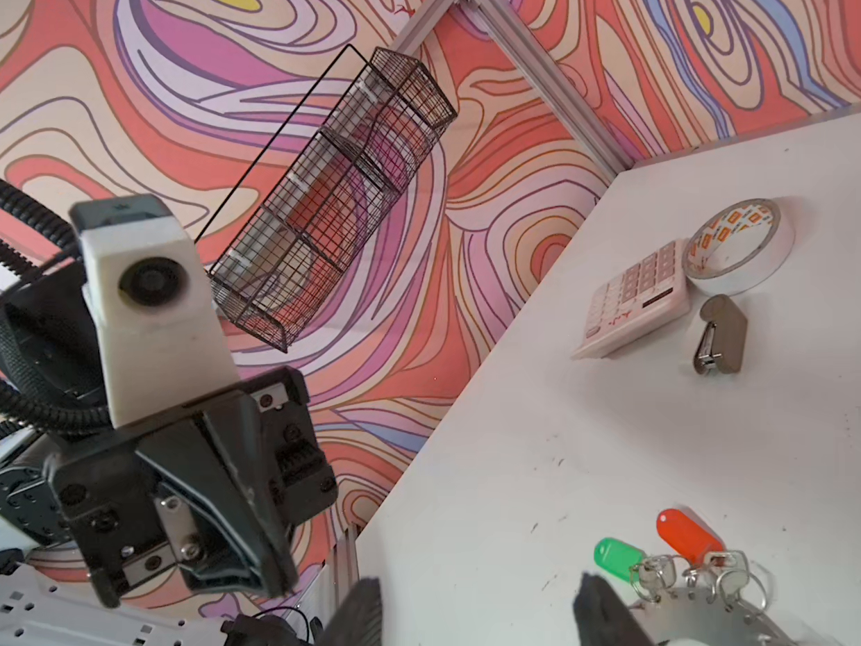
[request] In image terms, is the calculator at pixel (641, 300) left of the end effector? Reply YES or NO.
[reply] NO
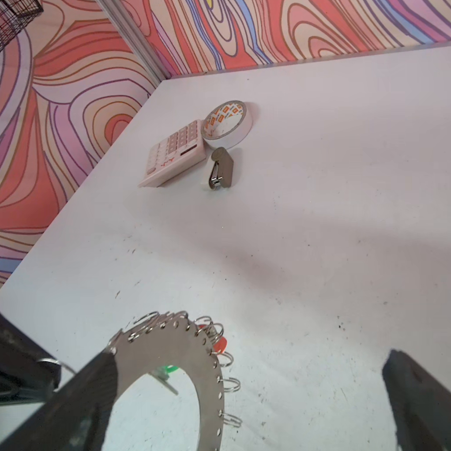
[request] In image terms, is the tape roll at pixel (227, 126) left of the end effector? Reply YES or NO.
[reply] YES
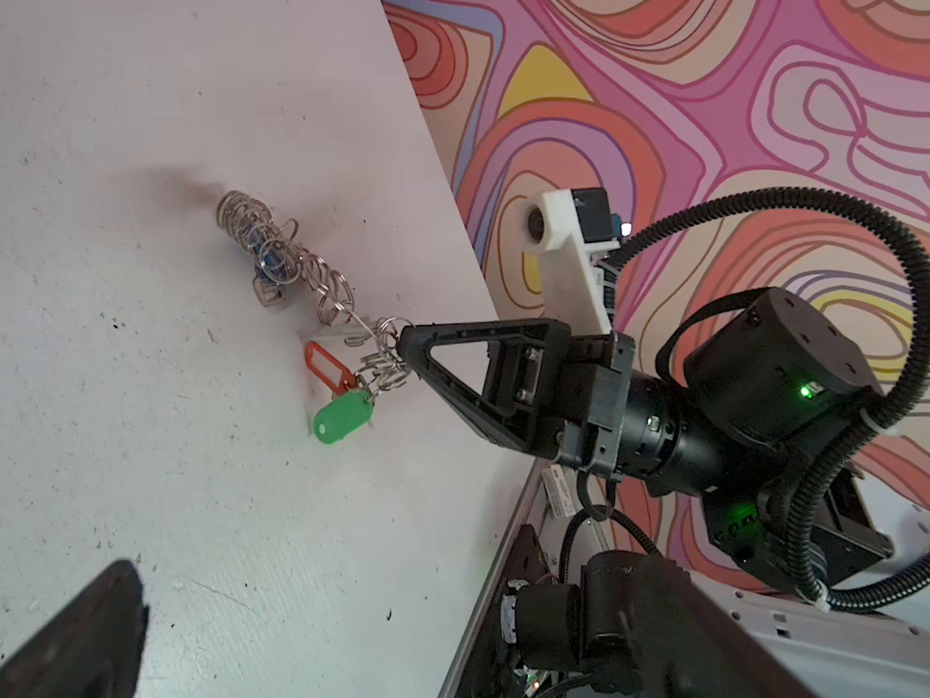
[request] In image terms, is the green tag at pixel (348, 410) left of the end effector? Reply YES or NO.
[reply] YES
